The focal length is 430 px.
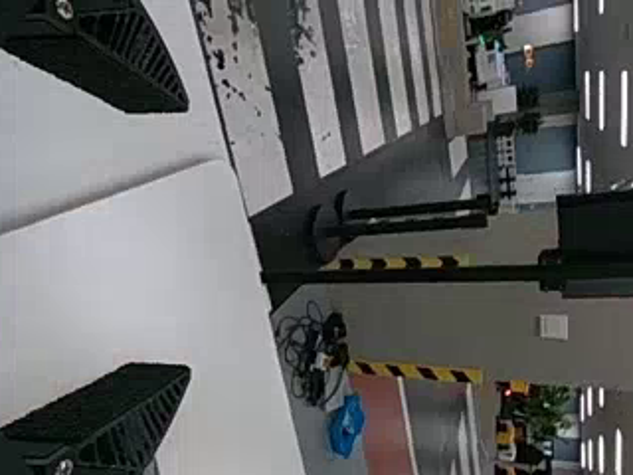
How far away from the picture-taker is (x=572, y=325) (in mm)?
1946

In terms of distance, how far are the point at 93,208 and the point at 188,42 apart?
238 millimetres

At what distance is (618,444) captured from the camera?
7.60 meters

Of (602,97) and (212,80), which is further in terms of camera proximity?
(602,97)

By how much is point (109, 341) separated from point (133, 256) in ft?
0.24

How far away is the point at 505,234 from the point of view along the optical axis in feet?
7.69

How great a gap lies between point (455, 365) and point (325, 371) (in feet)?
2.29

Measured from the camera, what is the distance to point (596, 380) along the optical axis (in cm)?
195.9

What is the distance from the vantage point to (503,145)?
12515 millimetres

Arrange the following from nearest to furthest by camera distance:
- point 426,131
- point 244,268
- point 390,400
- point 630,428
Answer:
1. point 244,268
2. point 390,400
3. point 426,131
4. point 630,428

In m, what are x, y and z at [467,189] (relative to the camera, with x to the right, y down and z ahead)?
(2.785, -0.894, 7.709)

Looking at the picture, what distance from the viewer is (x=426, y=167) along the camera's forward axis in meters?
4.81

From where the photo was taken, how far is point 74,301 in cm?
34.4

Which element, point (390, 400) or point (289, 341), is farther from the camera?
point (390, 400)

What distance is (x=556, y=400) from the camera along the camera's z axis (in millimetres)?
9381

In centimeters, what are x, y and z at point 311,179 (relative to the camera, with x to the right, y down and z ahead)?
(-2.3, -31.7, 234.2)

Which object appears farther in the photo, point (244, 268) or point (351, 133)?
point (351, 133)

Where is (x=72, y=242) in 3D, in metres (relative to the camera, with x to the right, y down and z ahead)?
(-0.186, 0.004, 0.342)

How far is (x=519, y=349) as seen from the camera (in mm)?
2084

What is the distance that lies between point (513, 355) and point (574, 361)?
279 millimetres

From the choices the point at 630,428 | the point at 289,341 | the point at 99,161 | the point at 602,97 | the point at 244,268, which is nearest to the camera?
the point at 99,161

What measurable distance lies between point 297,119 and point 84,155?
1939 millimetres

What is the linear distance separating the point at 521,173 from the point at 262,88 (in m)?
12.50
